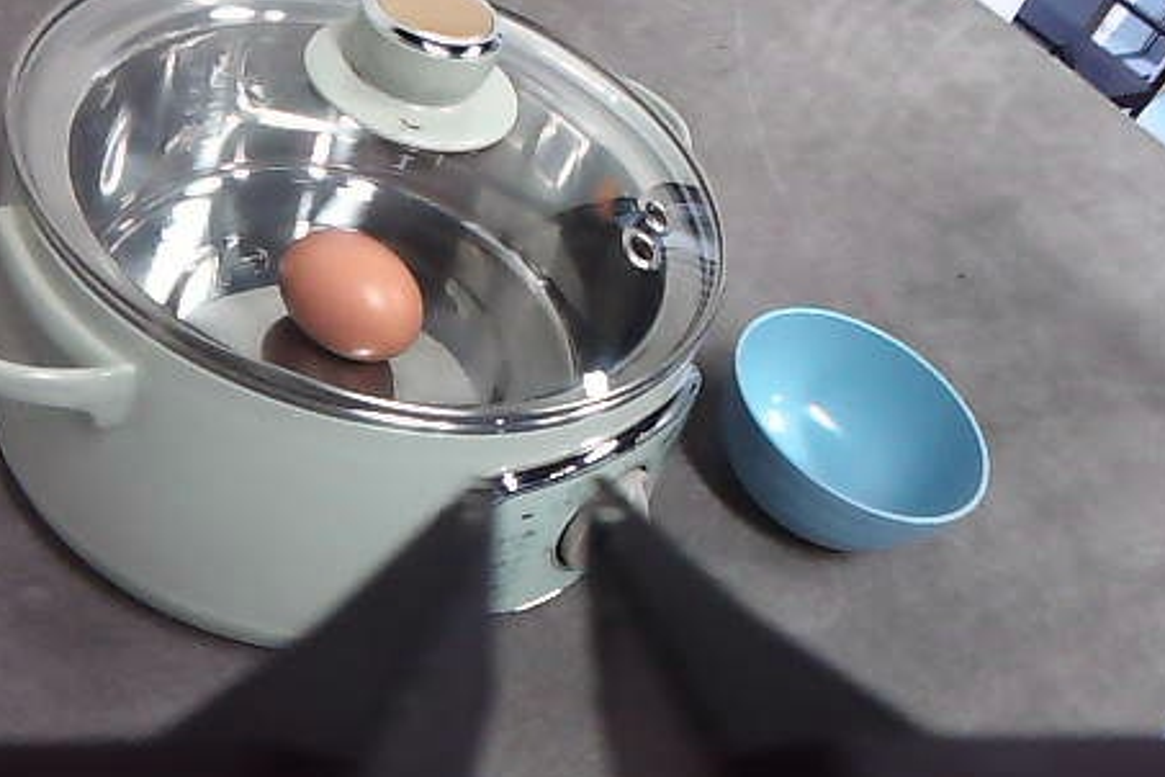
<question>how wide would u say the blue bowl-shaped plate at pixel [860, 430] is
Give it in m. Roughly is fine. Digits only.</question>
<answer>0.11</answer>
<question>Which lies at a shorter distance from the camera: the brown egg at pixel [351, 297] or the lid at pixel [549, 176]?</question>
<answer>brown egg</answer>
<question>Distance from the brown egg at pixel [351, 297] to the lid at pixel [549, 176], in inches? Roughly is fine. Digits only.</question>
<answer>4</answer>
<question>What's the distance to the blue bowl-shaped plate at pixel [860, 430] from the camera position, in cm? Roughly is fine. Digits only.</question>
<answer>54</answer>
